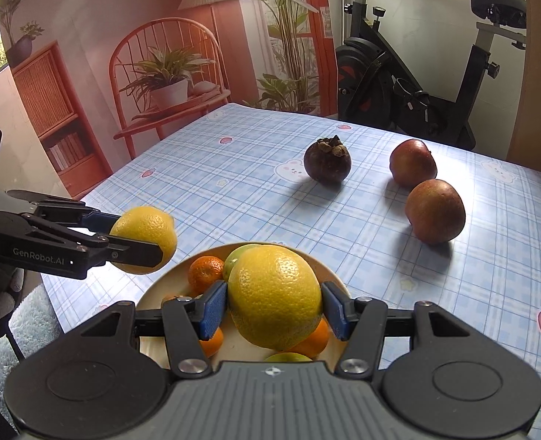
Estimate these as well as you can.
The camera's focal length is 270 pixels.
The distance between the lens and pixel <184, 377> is 53 millimeters.
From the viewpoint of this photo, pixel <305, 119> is 534 millimeters away.
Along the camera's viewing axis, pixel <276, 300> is 119 millimeters out.
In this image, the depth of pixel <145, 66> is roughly 782 millimeters.
